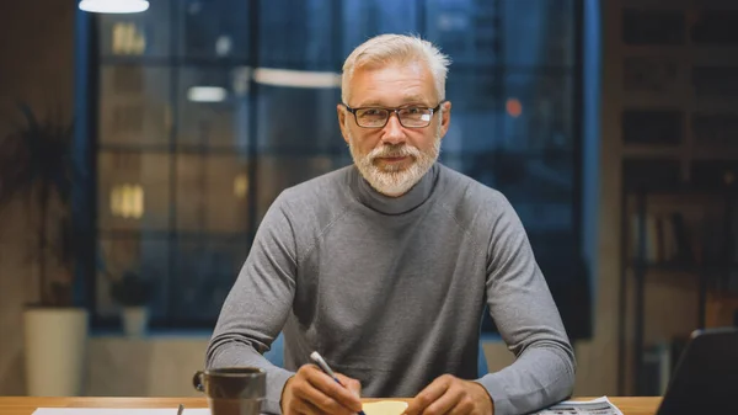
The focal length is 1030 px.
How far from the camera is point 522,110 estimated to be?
523 centimetres

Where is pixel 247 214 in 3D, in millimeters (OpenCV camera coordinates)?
(-617, 38, 5230)

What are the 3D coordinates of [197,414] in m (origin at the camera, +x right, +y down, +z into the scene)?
(-0.28, 0.34, 1.67)

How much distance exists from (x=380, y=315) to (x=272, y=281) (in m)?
0.24

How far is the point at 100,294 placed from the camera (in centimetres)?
523

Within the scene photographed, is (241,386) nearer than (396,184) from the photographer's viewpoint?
Yes

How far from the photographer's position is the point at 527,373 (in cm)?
174

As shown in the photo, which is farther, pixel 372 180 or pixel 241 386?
pixel 372 180

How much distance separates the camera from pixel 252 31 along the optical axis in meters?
5.21

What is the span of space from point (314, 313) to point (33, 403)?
23.1 inches

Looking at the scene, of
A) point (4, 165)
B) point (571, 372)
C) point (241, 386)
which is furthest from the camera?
point (4, 165)

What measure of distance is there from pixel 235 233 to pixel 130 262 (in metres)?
0.55

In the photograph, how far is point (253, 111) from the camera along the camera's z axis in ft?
17.1

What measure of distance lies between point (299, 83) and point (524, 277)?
3.34 m

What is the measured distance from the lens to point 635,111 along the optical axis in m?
5.13

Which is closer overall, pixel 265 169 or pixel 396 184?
pixel 396 184

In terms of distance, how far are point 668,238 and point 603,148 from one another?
0.55 m

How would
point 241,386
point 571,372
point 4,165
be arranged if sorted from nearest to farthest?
point 241,386, point 571,372, point 4,165

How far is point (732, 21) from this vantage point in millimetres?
5188

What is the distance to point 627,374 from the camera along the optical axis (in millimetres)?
5199

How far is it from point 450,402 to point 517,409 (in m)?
0.18

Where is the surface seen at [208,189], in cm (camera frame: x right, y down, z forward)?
(-82, -9, 524)

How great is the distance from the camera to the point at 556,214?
5230mm
